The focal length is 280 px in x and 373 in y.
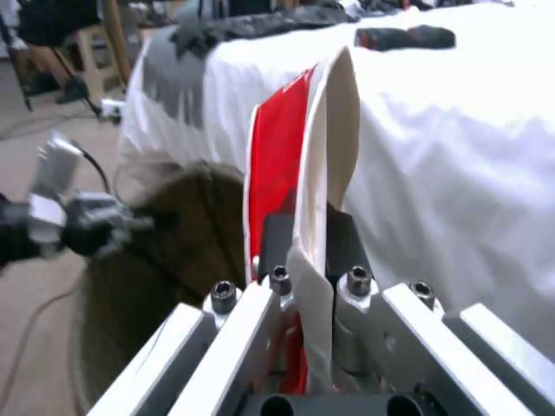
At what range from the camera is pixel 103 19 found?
2317mm

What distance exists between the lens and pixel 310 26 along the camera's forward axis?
74.9 cm

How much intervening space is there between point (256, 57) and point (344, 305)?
0.503 metres

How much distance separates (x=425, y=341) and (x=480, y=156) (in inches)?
10.68

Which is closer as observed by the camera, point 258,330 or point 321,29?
point 258,330

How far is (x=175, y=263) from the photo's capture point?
0.407 metres

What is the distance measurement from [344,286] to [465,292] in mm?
265

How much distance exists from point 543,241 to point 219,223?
34.7cm

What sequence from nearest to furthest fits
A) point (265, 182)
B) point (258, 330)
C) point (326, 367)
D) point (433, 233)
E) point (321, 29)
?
1. point (258, 330)
2. point (326, 367)
3. point (265, 182)
4. point (433, 233)
5. point (321, 29)

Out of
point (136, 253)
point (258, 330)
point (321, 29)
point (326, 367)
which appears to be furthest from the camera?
point (321, 29)

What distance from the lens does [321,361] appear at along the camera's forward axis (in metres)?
0.096

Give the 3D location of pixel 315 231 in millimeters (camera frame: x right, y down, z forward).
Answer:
(13, 6, 100)

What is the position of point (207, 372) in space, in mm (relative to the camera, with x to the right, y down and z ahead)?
(-16, 29, 65)

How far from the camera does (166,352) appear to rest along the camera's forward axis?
71 millimetres

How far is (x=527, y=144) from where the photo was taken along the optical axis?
0.833 feet

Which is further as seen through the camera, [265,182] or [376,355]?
[265,182]

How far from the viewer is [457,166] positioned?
0.288 metres

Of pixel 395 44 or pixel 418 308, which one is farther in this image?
pixel 395 44

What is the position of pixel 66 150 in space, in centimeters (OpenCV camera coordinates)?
(-24.9, -5.0, 32.7)

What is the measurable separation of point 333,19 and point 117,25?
2230 millimetres

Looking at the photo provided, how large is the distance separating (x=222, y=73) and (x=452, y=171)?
0.473 metres

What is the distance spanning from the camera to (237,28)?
657 mm

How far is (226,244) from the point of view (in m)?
0.408
